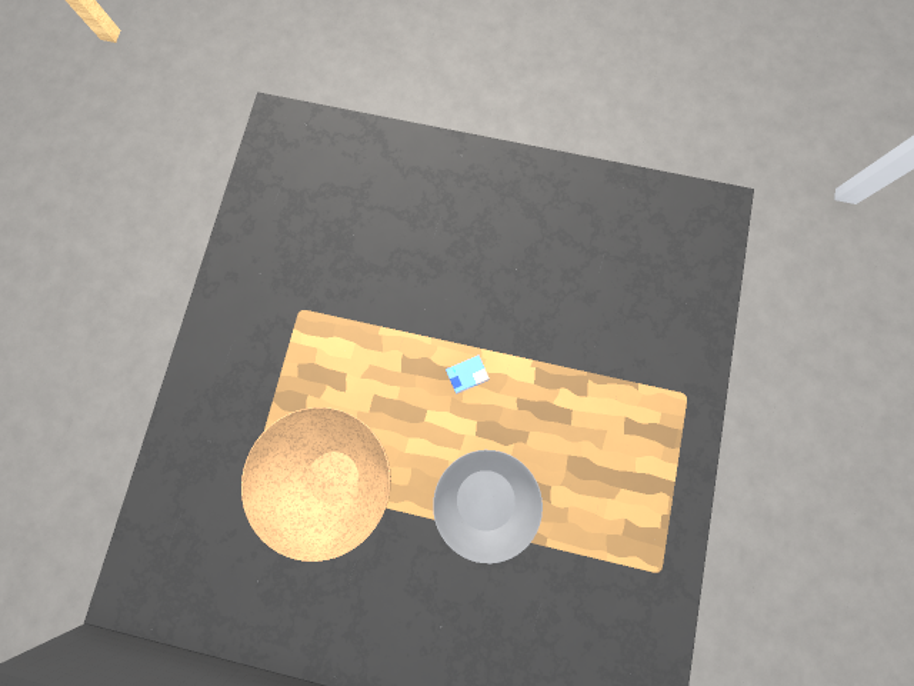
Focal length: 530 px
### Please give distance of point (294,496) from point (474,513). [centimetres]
28.1 centimeters

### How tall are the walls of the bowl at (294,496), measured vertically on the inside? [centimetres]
9.9 centimeters

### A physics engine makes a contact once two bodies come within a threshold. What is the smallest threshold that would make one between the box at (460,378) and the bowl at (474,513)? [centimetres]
10.1 centimeters

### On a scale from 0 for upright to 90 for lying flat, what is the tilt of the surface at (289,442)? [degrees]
37°

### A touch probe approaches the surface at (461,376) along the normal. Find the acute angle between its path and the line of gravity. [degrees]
0°

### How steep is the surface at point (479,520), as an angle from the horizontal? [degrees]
1°

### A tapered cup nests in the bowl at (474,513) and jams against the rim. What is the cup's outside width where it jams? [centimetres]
15.6 centimeters

